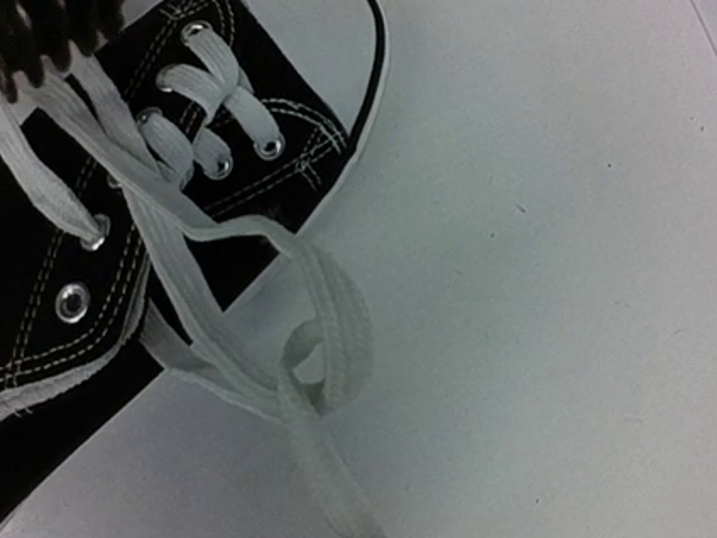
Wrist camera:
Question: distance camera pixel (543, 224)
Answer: 0.269 m

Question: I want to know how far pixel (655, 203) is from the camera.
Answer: 0.324 m

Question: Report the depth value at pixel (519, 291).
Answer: 0.255 m

